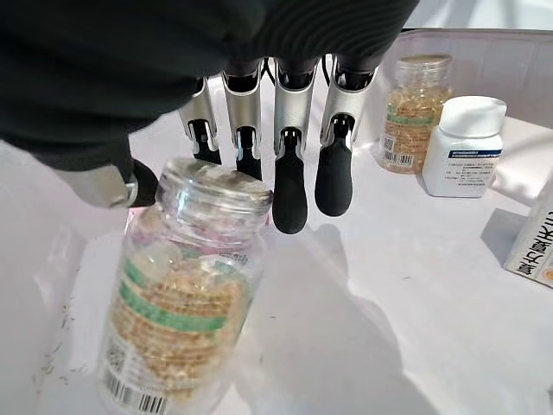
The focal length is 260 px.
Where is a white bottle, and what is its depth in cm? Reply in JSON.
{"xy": [463, 147], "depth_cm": 18.9}
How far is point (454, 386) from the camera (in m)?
0.120
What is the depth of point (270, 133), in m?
0.242
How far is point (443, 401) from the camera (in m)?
0.116
